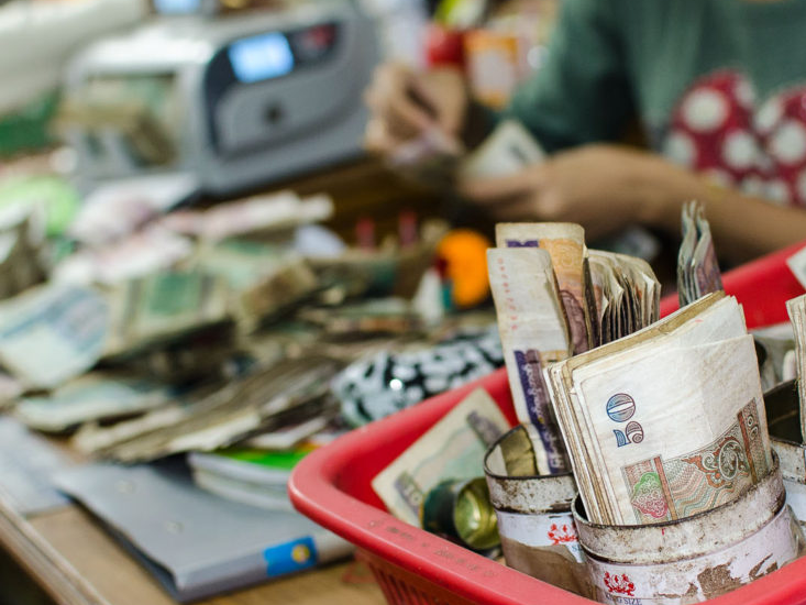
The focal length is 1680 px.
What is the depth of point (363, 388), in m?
0.770
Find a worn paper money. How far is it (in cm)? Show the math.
Pixel: (664, 417)
Opposite edges: (585, 505), (743, 322)
Size in pixels = √((743 - 585)² + (505 - 322)²) = 242 px
Physical size ≈ 8.6 cm
Distance = focal length · physical size / size in pixels = 1680 · 8.6 / 242 = 59.7 cm
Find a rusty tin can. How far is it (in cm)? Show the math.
Pixel: (691, 550)
Opposite edges: (589, 573), (792, 528)
Size in pixels = √((792 - 589)² + (573 - 528)²) = 208 px
Physical size ≈ 7.3 cm
Distance = focal length · physical size / size in pixels = 1680 · 7.3 / 208 = 59.0 cm
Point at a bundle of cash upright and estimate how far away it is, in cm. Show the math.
Pixel: (560, 314)
Opposite edges: (542, 474), (575, 223)
Size in pixels = √((575 - 542)² + (474 - 223)²) = 253 px
Physical size ≈ 9.7 cm
Distance = focal length · physical size / size in pixels = 1680 · 9.7 / 253 = 64.4 cm
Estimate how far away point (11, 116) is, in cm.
151.6
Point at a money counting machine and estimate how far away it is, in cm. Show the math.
Pixel: (221, 98)
Opposite edges: (58, 122), (370, 73)
Size in pixels = √((370 - 58)² + (122 - 73)²) = 316 px
Physical size ≈ 24.9 cm
Distance = focal length · physical size / size in pixels = 1680 · 24.9 / 316 = 132.4 cm
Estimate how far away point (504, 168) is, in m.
1.042
